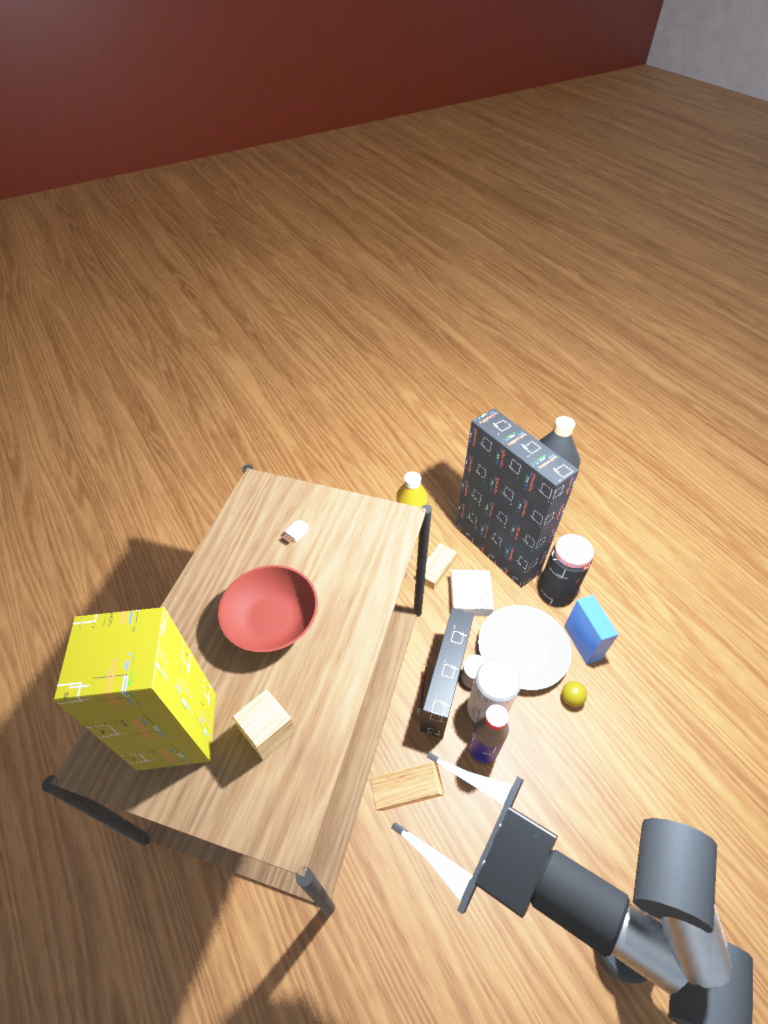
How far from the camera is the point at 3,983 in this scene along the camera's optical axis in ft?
2.36

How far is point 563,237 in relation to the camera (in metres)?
1.98

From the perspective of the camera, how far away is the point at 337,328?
1.63 m

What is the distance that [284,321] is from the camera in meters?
1.66

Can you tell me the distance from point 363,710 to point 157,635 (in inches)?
20.68

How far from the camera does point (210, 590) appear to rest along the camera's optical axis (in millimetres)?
735

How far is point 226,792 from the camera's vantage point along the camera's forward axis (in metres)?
0.58

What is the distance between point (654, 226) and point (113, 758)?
7.488 ft

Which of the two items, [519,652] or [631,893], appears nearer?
[631,893]

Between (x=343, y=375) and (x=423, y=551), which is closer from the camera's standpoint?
(x=423, y=551)

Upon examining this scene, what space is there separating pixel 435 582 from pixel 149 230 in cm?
174.3

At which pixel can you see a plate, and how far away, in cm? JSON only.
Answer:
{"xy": [527, 644], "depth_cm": 100.6}

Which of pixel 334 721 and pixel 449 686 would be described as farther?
pixel 449 686

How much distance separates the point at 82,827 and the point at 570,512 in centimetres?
101.7

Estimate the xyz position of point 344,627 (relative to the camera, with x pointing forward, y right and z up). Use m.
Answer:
(0.701, -0.048, -0.141)

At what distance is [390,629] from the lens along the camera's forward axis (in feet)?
3.36

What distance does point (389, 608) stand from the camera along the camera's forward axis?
717 millimetres

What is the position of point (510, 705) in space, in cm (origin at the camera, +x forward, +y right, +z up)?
(85.4, 18.9, -28.9)
